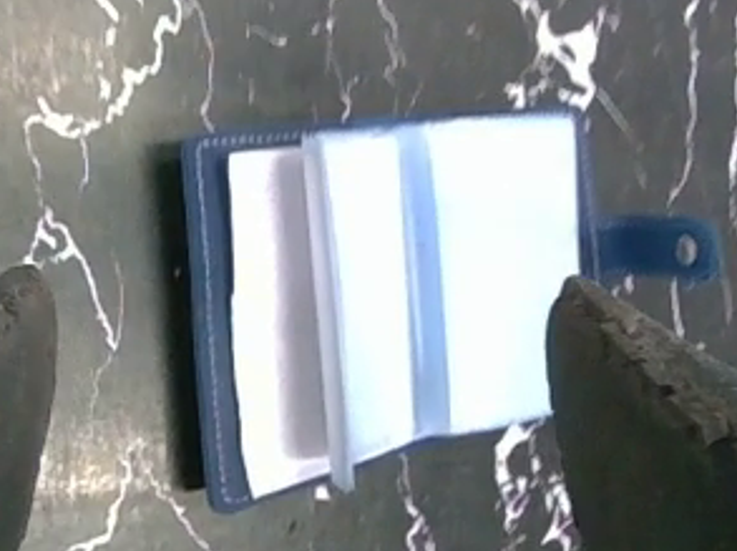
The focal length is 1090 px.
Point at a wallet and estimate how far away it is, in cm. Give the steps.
Position in the image: (391, 235)
Edges: (443, 119), (464, 433)
Apparent size = sqrt((464 - 443)^2 + (433 - 119)^2) = 315 px
True size ≈ 9.6 cm
Depth = focal length * true size / apparent size = 1090 * 9.6 / 315 = 33.2 cm
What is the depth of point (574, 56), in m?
0.382
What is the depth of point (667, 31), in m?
0.405
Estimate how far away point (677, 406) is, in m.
0.097
